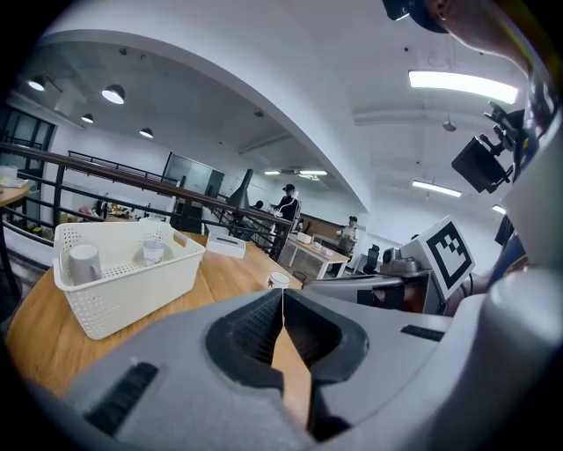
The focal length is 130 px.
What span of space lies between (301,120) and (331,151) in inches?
30.74

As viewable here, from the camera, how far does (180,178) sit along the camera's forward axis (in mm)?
4862

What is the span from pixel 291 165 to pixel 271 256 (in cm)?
471.4

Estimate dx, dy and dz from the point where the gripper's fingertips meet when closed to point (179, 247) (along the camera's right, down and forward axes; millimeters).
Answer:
(-336, 21, 260)

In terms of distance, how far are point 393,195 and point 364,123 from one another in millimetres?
2716

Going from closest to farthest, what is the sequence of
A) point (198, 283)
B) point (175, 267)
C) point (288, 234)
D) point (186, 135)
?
point (175, 267) → point (198, 283) → point (288, 234) → point (186, 135)

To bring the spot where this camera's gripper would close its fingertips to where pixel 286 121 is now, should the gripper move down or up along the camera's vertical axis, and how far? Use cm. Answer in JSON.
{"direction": "up", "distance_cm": 129.2}

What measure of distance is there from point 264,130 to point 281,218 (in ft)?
11.37

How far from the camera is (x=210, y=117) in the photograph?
3.21 metres

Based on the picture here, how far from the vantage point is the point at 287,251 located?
3.91 m

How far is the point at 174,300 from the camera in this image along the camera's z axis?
27.1cm

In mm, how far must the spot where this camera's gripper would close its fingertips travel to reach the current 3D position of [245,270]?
548

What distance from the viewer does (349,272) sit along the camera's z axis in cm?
391.1

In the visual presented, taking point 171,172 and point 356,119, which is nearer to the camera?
point 356,119

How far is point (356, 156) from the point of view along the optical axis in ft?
8.51

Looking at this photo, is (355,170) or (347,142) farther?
(355,170)

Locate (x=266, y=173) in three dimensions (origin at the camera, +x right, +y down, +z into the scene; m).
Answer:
(-0.636, -2.463, 6.097)

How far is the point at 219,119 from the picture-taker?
3322 mm

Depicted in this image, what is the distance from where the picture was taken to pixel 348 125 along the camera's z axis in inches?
82.86

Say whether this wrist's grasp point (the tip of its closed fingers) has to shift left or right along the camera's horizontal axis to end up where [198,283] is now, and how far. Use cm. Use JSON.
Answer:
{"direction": "left", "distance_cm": 28.5}

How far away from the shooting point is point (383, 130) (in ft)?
6.46

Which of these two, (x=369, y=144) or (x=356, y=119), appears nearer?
(x=356, y=119)

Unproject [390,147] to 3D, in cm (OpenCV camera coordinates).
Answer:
(255.6, -179.1, 229.9)

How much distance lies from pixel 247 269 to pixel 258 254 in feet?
0.83

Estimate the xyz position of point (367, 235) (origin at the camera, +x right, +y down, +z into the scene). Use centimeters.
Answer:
(288.8, 37.4, 393.5)

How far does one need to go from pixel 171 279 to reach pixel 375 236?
4.84m

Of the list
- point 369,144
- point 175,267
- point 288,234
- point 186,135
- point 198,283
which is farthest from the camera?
point 186,135
